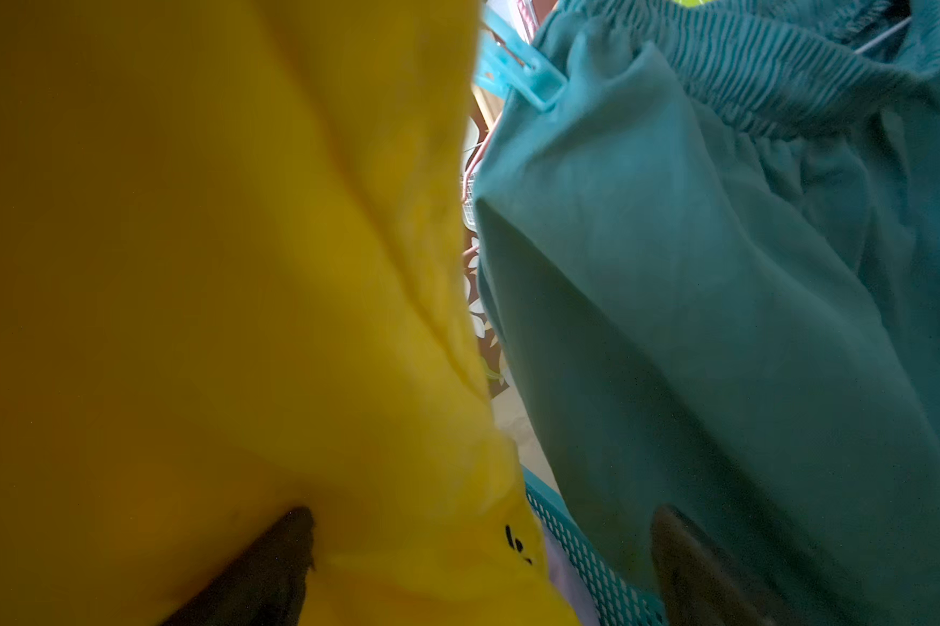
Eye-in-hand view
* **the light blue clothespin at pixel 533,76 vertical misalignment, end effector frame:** up: 103 millimeters
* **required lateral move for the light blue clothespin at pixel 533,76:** right
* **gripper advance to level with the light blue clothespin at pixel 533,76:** 86 millimeters
